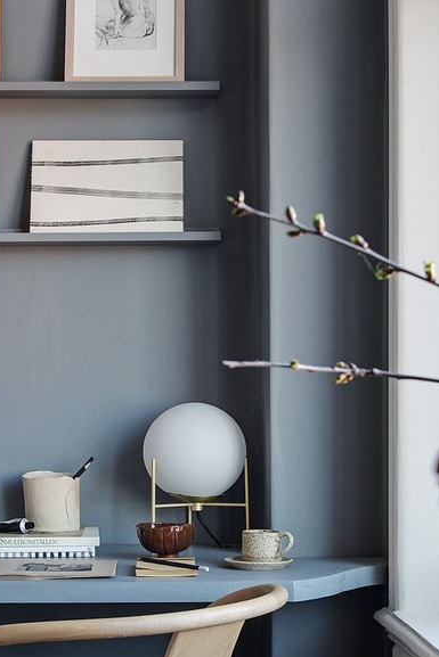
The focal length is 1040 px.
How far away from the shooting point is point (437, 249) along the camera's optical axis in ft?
6.66

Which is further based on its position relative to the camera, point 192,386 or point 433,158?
point 192,386

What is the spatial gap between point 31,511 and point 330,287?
789 millimetres

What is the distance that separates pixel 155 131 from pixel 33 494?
89cm

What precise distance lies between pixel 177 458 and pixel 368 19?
3.23 ft

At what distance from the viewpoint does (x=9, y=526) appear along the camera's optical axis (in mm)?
2167

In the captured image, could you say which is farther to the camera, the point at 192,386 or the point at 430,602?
the point at 192,386

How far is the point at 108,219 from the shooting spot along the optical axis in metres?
2.38

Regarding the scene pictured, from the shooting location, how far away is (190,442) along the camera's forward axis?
7.06 feet

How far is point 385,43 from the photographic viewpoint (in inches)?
87.8

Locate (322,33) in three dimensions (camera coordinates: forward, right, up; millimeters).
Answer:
(2233, 207, 600)

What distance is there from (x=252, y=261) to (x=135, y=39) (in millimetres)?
568

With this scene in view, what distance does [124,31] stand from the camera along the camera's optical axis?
95.7 inches

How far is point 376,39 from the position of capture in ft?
7.35

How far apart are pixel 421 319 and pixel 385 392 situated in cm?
19

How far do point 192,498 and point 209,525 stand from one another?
0.35ft

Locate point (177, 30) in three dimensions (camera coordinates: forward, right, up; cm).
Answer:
(243, -10, 67)

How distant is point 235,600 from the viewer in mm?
1743

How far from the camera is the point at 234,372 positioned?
2.44 metres

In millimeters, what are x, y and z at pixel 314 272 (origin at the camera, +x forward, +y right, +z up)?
(2174, 192, 111)

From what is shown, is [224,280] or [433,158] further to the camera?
[224,280]
